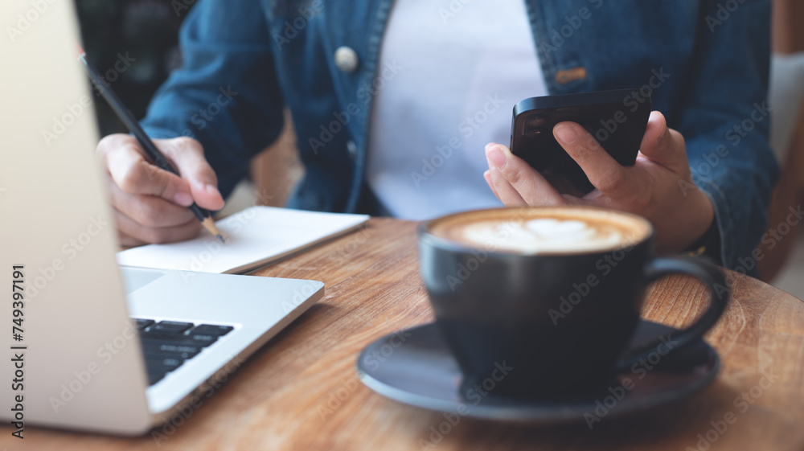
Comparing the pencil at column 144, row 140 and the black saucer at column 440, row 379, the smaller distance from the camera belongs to the black saucer.
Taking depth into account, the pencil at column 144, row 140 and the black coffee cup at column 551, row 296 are 16 in apart.
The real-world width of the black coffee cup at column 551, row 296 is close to 3 in.
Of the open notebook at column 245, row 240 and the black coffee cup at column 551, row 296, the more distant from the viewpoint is the open notebook.
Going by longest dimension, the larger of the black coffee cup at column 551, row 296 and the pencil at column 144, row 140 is the pencil.
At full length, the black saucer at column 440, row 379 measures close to 6 in.
